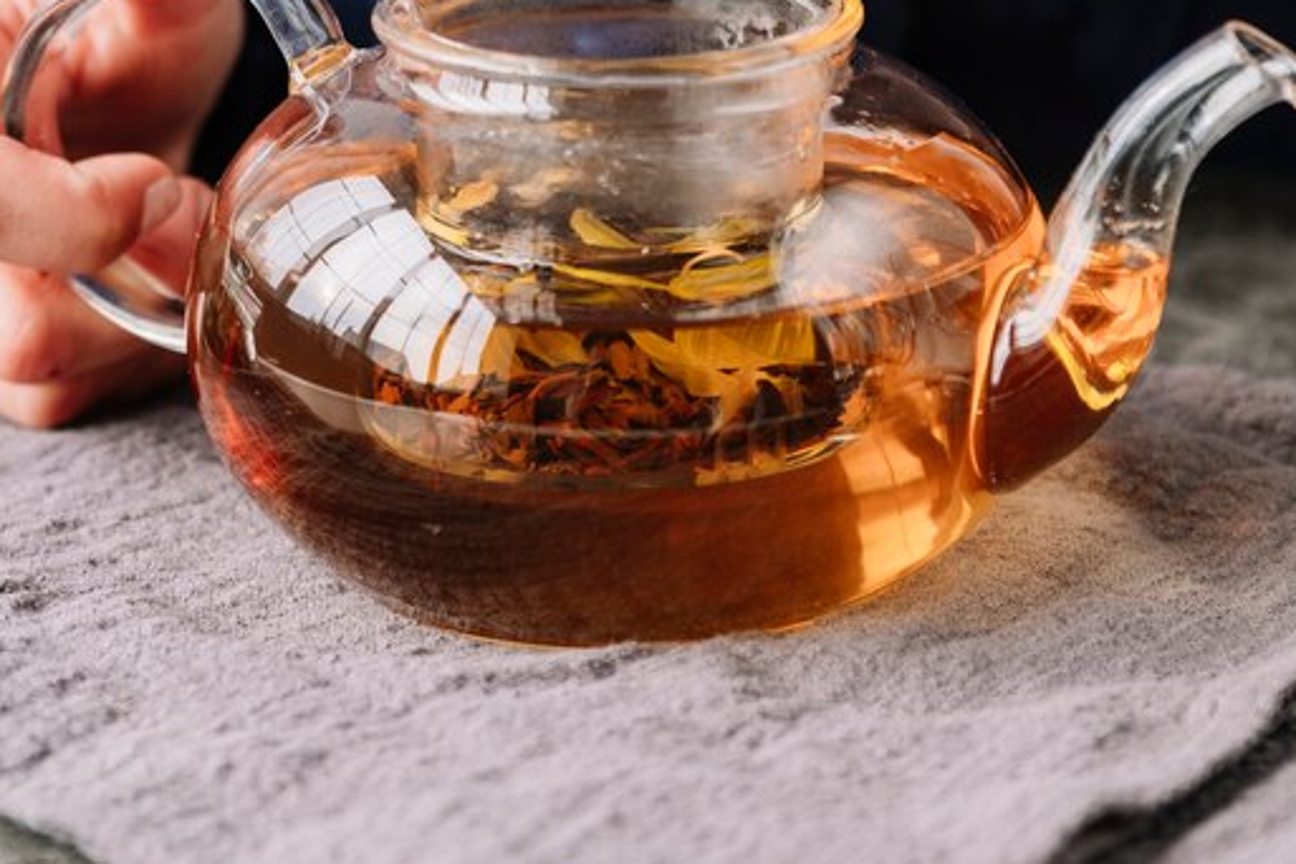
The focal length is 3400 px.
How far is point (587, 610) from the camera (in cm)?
50.7
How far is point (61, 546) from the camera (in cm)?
55.7
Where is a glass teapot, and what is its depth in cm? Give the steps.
Location: (642, 281)
Endpoints: (87, 281), (1158, 301)
Apparent span = √((1158 − 87)² + (301 − 281)²) = 1071 px
True span ≈ 16.0 cm
Depth = focal length × true span / apparent span = 3400 × 16.0 / 1071 = 50.8 cm
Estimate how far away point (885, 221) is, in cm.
51.8
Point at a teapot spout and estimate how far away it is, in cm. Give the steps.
Location: (1115, 251)
Endpoints: (989, 478), (1241, 24)
Apparent span = √((1241 − 989)² + (478 − 24)²) = 519 px
True span ≈ 8.0 cm
Depth = focal length × true span / apparent span = 3400 × 8.0 / 519 = 52.4 cm
